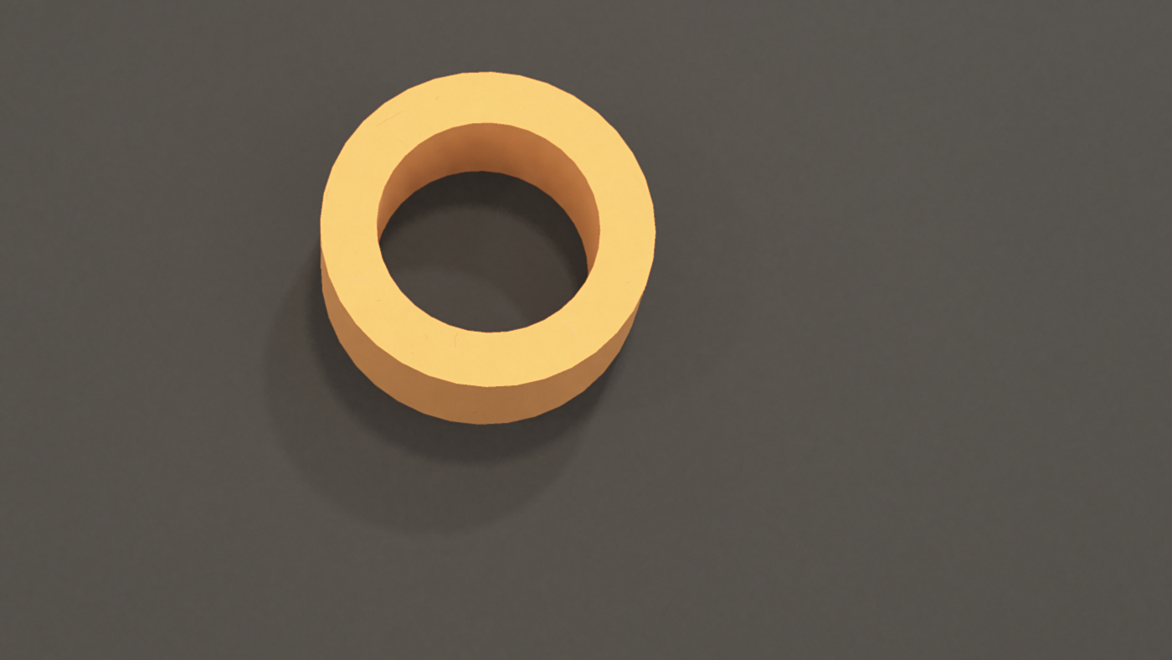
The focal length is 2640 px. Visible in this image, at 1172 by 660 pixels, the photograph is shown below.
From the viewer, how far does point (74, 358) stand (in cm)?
38.4

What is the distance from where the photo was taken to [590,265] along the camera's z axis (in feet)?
1.29

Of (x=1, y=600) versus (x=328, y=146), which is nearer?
(x=1, y=600)

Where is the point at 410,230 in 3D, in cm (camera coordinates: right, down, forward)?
(-2.6, -1.5, 39.5)

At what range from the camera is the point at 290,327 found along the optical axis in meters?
0.39

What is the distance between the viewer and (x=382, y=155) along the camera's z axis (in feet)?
1.24

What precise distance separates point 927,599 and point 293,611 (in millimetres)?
92

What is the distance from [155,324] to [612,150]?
0.236 ft

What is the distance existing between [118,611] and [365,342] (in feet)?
0.17

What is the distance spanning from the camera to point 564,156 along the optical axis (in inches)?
15.03

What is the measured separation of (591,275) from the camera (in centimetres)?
37.5

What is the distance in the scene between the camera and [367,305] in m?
0.37

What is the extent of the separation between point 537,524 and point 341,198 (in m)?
0.06

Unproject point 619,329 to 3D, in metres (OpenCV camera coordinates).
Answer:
(0.005, 0.000, 0.373)

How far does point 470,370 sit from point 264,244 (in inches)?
1.71

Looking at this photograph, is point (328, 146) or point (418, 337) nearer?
point (418, 337)

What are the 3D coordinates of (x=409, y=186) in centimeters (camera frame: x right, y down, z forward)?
(-2.6, -2.1, 39.3)

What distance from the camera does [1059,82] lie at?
1.354ft

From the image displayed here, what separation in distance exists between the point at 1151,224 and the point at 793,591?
0.08 m

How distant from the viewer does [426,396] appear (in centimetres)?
37.8
